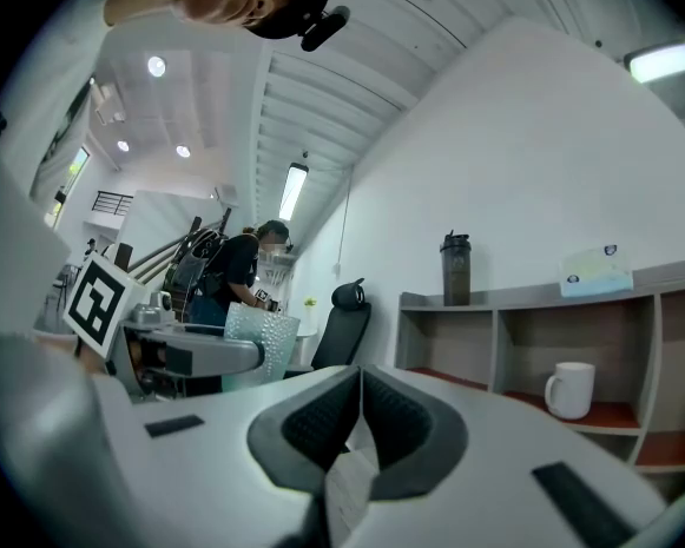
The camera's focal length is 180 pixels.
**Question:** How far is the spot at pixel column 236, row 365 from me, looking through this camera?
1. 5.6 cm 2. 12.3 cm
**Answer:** 2.

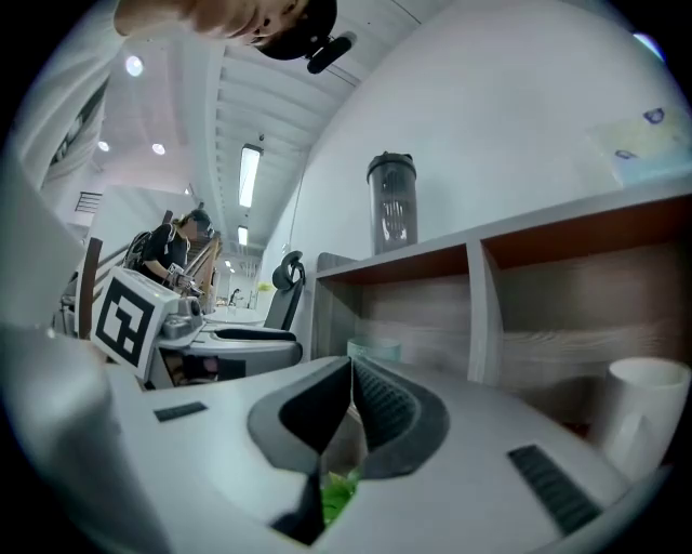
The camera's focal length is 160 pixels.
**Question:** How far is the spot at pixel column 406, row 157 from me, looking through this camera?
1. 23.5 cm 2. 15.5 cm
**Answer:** 1.

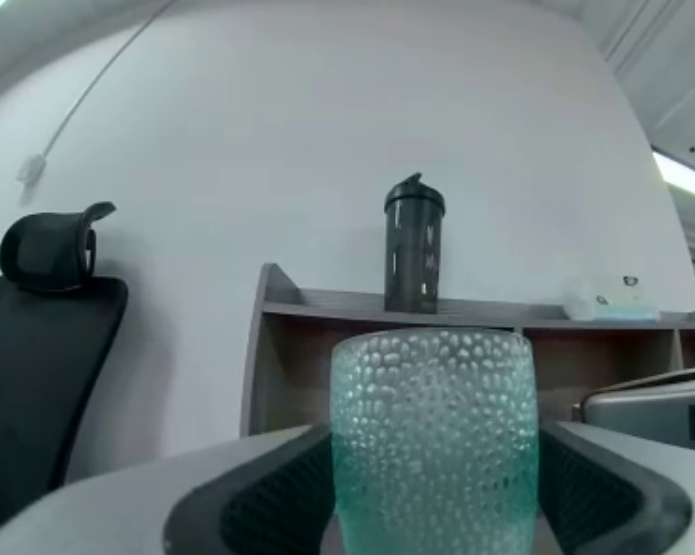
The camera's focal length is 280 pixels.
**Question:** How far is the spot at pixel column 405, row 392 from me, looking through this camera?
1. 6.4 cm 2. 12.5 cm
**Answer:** 1.

